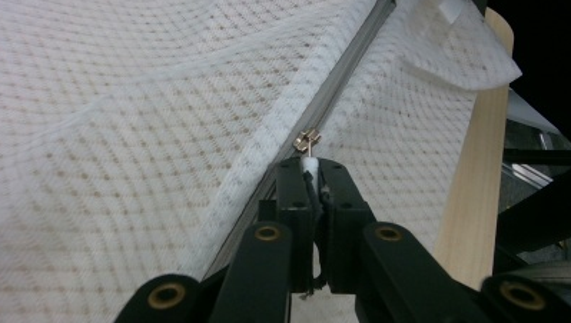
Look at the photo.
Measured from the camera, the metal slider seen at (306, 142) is 12.1 centimetres away.
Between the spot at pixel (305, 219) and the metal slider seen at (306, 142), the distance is 5.1 centimetres.
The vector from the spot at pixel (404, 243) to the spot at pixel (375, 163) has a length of 10.1 centimetres.
